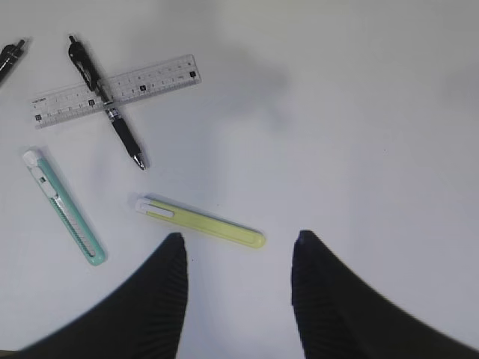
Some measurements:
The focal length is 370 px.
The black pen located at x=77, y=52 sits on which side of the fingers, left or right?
left
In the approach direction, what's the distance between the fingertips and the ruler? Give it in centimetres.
24.5
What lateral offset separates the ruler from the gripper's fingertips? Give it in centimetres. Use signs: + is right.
-16.5
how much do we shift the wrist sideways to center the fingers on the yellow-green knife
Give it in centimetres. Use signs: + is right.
-4.8
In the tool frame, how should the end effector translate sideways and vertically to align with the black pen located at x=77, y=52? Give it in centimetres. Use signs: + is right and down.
[-14.8, -2.5]
